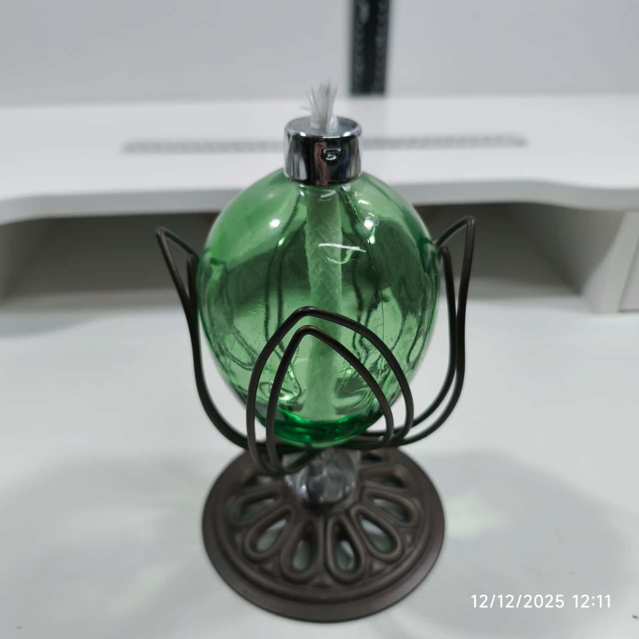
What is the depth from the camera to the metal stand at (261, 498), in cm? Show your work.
Edges: (472, 218), (253, 604)
Actual size across the view ≈ 17.7 cm
Size in the image = √((472 − 253)² + (604 − 218)²) = 444 px
Focal length ≈ 570 px
Depth = focal length × actual size ÷ size in the image = 570 × 17.7 ÷ 444 = 22.7 cm
